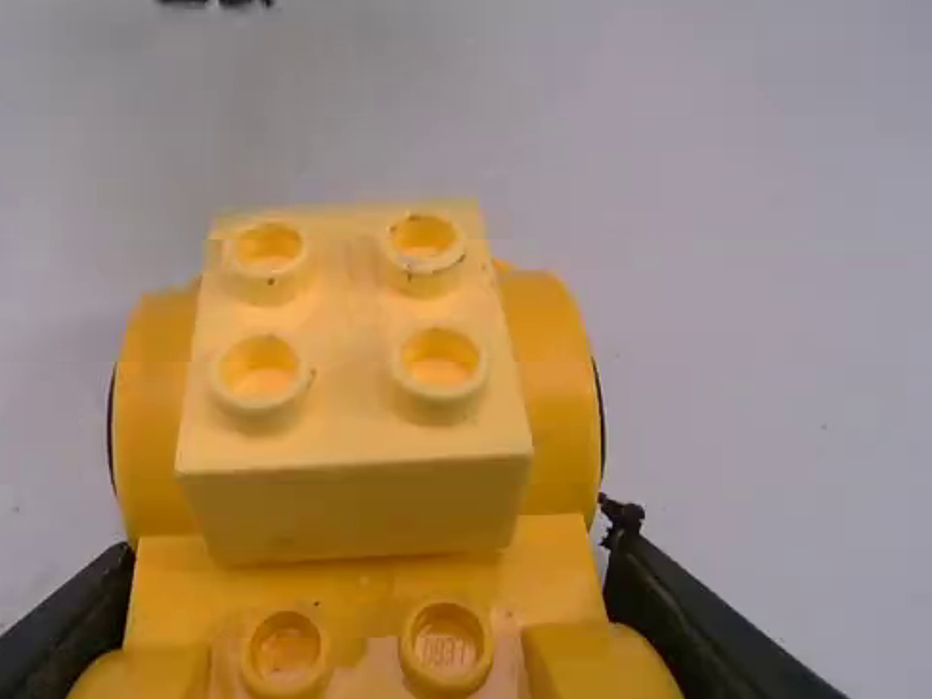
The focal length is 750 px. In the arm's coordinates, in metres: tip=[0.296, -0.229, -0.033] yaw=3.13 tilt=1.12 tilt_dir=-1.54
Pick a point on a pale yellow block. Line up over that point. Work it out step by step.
Pale yellow block: at (353, 502)
Going straight down, the gripper lands at: (376, 579)
Error right in the image ≈ 0.000 m
Error up in the image ≈ -0.003 m
Image right, in the arm's axes = (cos(yaw), sin(yaw)) = (cos(3.13), sin(3.13)) = (-1.000, 0.012)
Image up, in the arm's axes = (-sin(yaw), cos(yaw)) = (-0.012, -1.000)
Move = error right × image right + error up × image up = 0.000 × (-1.000, 0.012) + (-0.003) × (-0.012, -1.000) = (0.000, 0.003) m
New position = tip + move = (0.296, -0.229) + (0.000, 0.003) = (0.296, -0.226) m
Length of the move = √(0.000² + 0.003²) = 0.003 m
Lined up before the move (within 0.02 m)? 0.003 < 0.02, so yes
